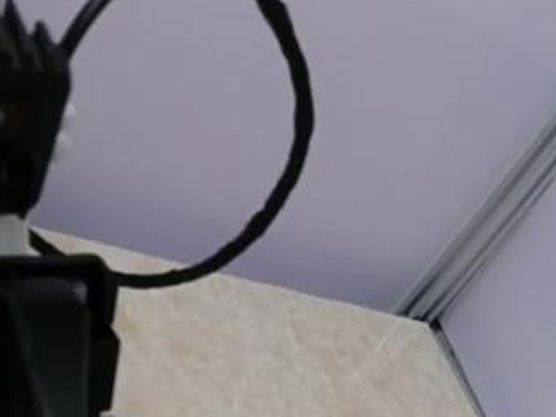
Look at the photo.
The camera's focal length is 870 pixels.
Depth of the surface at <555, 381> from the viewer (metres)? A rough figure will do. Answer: 0.87 metres.
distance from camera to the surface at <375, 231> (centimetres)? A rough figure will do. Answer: 95 centimetres.
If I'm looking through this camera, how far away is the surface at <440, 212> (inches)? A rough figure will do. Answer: 38 inches.
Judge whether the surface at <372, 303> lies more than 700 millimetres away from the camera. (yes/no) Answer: Yes.
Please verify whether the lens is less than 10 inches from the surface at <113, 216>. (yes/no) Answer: No.
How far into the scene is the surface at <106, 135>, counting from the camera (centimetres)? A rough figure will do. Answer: 76 centimetres.
